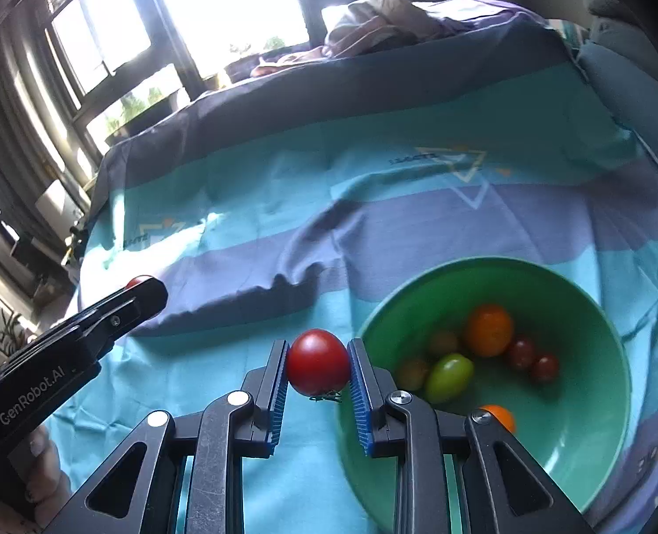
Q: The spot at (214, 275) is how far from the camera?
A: 34.9 centimetres
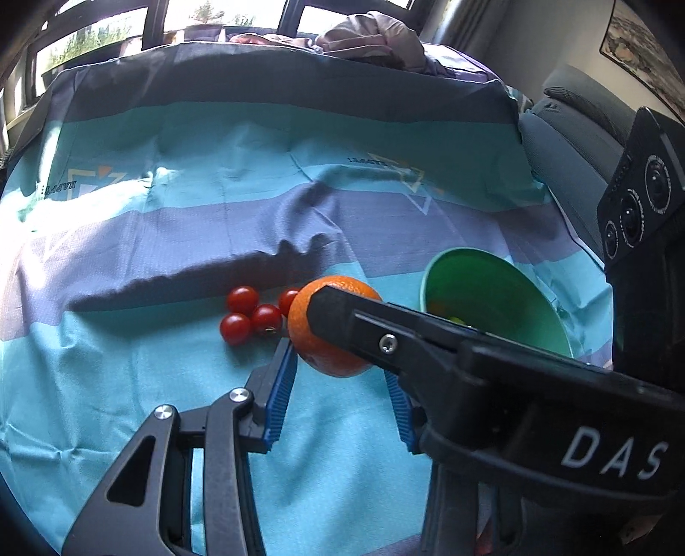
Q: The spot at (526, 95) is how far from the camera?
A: 76.3 centimetres
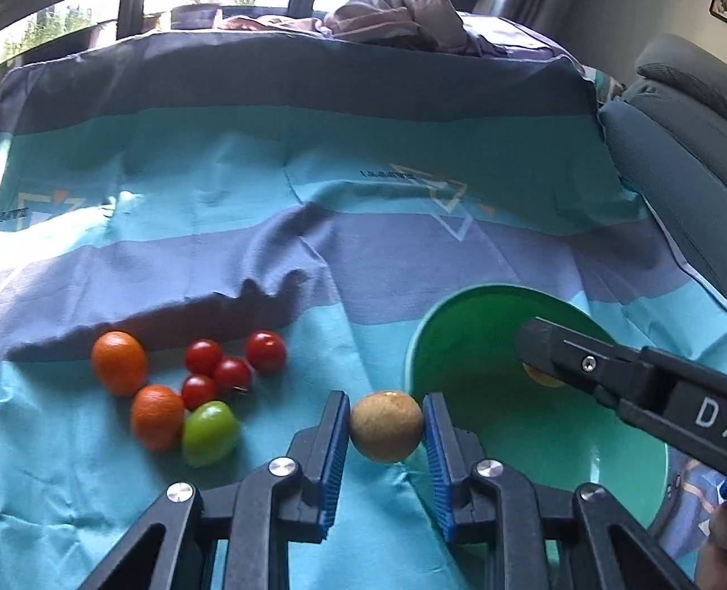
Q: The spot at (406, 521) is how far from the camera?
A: 16.1 centimetres
